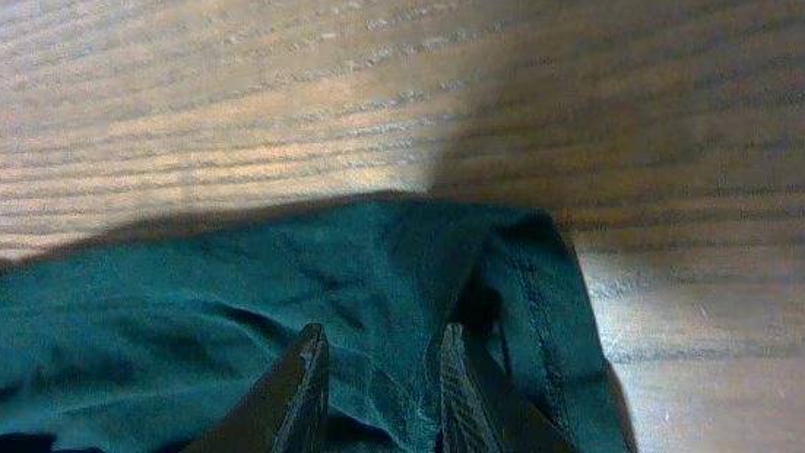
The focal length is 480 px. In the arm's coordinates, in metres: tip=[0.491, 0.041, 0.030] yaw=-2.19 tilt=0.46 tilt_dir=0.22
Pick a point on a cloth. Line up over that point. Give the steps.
Cloth: at (98, 349)
Going straight down, the gripper lands at: (423, 309)
Offset right in the picture ≈ -0.128 m
Offset up in the picture ≈ -0.037 m
Picture right, in the arm's axes = (cos(yaw), sin(yaw)) = (cos(-2.19), sin(-2.19)) = (-0.580, -0.814)
Picture up, in the arm's axes = (-sin(yaw), cos(yaw)) = (0.814, -0.580)
Move = offset right × picture right + offset up × picture up = -0.128 × (-0.580, -0.814) + (-0.037) × (0.814, -0.580) = (0.044, 0.126) m
Target = tip + move = (0.491, 0.041) + (0.044, 0.126) = (0.535, 0.167) m
Length of the move = √(0.044² + 0.126²) = 0.133 m
Lined up to begin with (within 0.02 m)? 0.133 ≥ 0.02, so no
